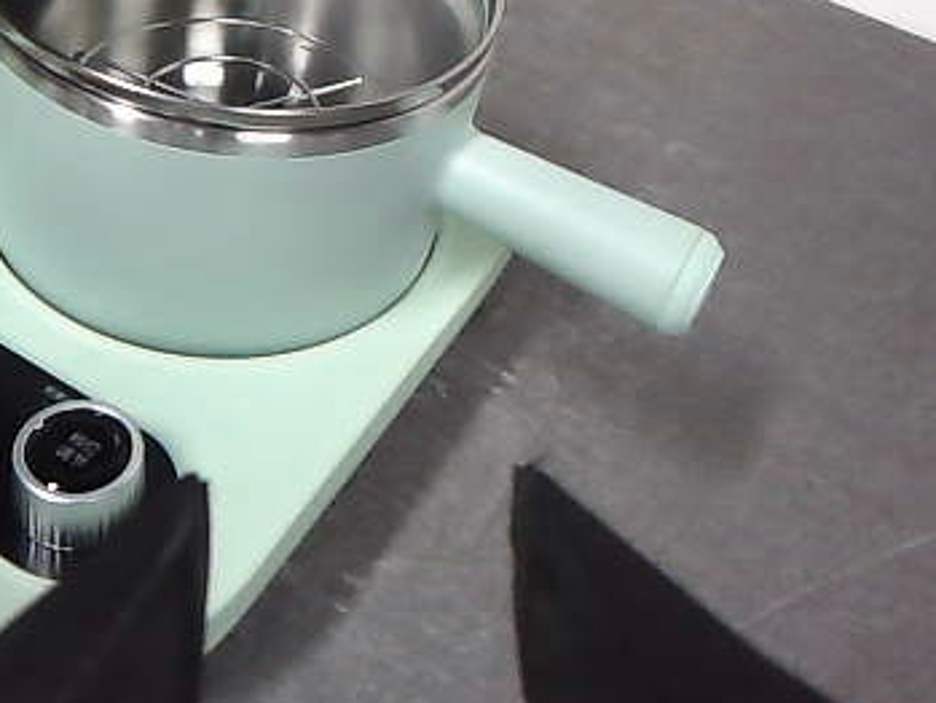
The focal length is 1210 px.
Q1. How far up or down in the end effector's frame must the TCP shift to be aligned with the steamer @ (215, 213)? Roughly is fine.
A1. down 43 millimetres

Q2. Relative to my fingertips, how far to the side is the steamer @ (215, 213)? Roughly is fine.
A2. left 38 millimetres

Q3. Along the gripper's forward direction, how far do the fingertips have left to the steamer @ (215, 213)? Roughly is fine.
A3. approx. 198 millimetres

